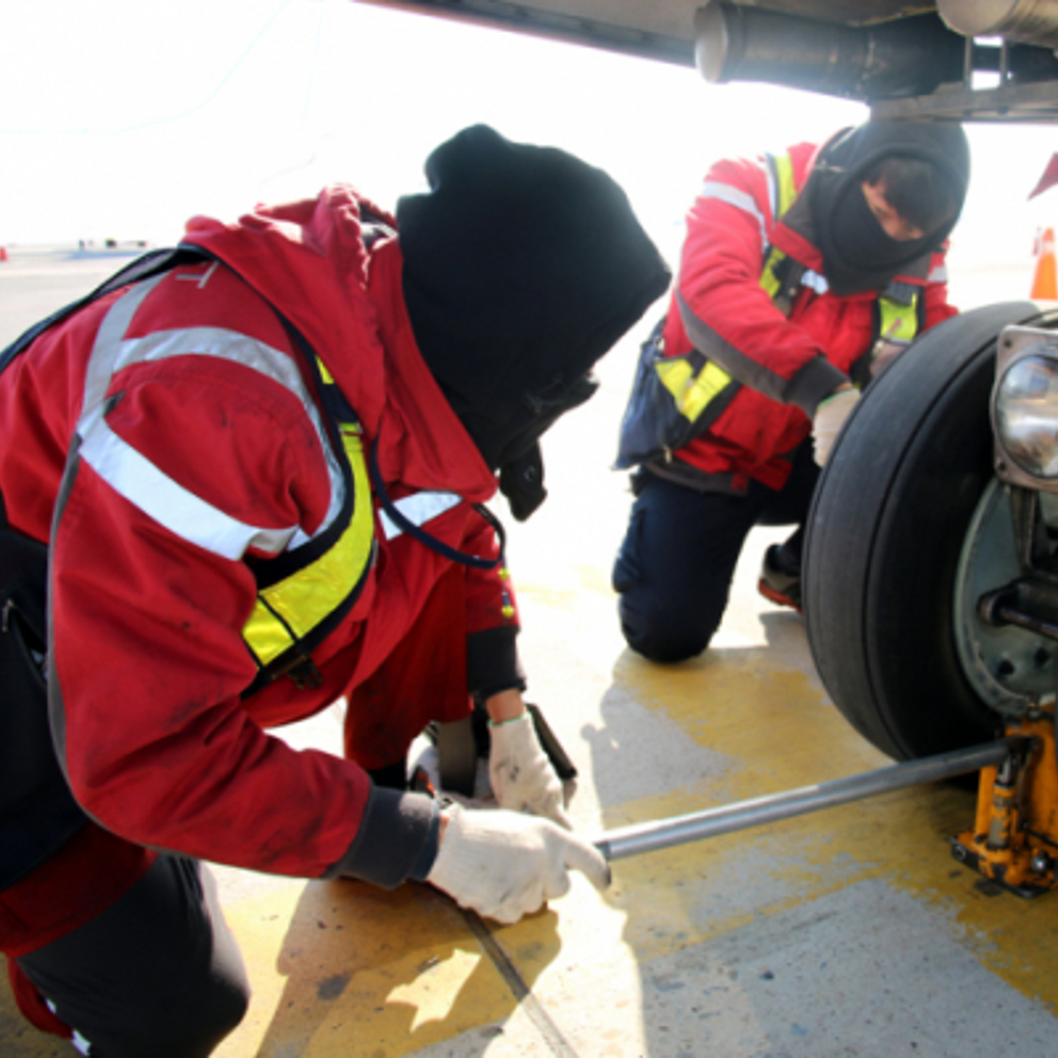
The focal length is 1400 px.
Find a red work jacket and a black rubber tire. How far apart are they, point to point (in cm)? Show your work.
Red work jacket: pixel (202, 596), depth ≈ 135.9 cm
Black rubber tire: pixel (905, 540), depth ≈ 186.7 cm
Difference in the image plane ≈ 76.7 cm
Depth difference = 186.7 - 135.9 = 50.8 cm
Total distance = sqrt(difference in the image plane^2 + depth difference^2) = sqrt(76.7^2 + 50.8^2) = 92.0 cm
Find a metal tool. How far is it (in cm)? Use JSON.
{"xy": [800, 802], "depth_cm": 177.1}
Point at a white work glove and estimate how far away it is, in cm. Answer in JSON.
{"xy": [509, 863], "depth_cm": 157.6}
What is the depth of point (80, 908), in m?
1.558
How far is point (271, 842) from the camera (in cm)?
140.8
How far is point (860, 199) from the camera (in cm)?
245.4
